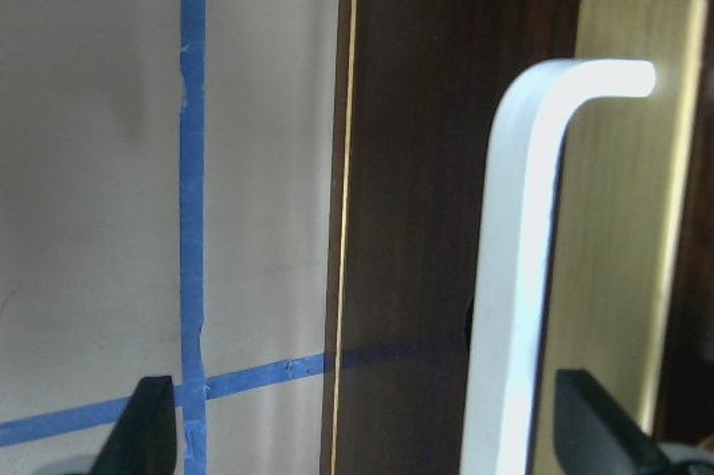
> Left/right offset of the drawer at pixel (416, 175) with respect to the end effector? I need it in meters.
0.024 meters right, more or less.
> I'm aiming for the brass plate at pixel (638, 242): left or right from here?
Easy: right.
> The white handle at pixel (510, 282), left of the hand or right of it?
Right!
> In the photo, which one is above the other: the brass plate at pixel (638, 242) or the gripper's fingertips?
The brass plate at pixel (638, 242) appears above the gripper's fingertips in the photo.
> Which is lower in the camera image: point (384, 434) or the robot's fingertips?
Point (384, 434) is lower in the camera image.
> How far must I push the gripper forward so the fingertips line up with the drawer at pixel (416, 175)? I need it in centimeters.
6.8 centimeters more.
